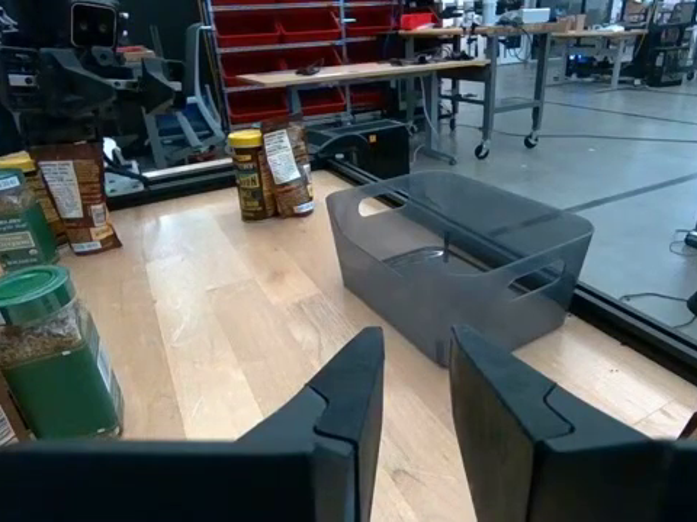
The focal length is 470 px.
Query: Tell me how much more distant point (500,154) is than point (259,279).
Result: Around 3.28 m deeper.
